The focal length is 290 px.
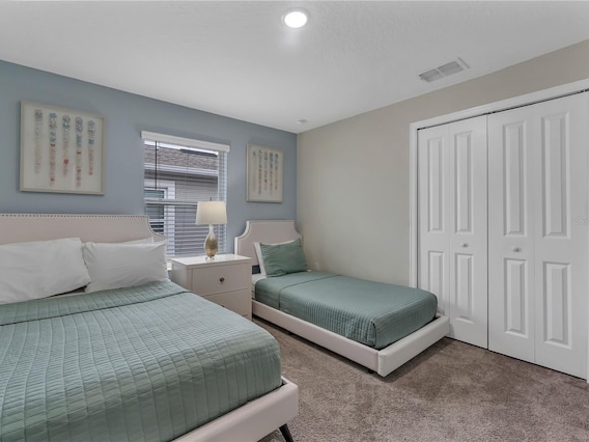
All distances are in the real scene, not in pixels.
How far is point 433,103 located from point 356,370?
2.47m

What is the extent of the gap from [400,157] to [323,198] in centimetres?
114

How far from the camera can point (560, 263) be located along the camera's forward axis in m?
2.17

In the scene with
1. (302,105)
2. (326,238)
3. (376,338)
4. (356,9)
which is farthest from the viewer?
(326,238)

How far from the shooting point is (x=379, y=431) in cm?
156

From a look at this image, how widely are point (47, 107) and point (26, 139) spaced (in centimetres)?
31

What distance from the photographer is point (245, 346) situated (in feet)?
4.39

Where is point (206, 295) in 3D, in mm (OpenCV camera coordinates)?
(-826, 696, 2666)

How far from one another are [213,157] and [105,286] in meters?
1.87

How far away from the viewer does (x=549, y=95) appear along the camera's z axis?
2203 millimetres

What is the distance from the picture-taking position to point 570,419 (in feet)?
5.55

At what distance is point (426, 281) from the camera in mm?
2900

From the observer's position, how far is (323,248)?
386 centimetres

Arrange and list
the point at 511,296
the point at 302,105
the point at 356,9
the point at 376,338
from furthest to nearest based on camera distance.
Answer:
the point at 302,105 > the point at 511,296 > the point at 376,338 > the point at 356,9

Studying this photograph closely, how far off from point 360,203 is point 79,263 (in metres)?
2.77

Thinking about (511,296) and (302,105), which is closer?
(511,296)

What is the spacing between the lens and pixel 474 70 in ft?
7.94

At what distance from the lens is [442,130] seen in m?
2.77

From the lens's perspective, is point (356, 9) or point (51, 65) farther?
point (51, 65)

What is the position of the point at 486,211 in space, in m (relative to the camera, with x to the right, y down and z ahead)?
(1.62, -0.08, 2.52)

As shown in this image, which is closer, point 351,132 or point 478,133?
point 478,133

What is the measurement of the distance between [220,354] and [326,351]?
142cm

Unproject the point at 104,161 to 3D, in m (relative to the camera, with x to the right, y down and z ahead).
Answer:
(-1.75, -0.54, 2.56)
